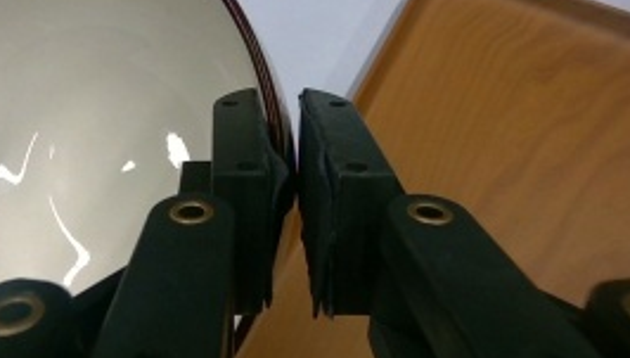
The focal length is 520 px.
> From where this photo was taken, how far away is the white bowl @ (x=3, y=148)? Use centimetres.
Approx. 15.3cm.
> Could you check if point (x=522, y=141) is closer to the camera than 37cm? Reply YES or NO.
YES.
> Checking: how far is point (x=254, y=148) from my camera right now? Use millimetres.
Approx. 90mm.
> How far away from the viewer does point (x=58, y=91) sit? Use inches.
Approx. 6.0in.
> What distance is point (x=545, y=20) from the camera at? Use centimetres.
Approx. 29.2cm.
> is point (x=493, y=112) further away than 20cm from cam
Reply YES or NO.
YES.
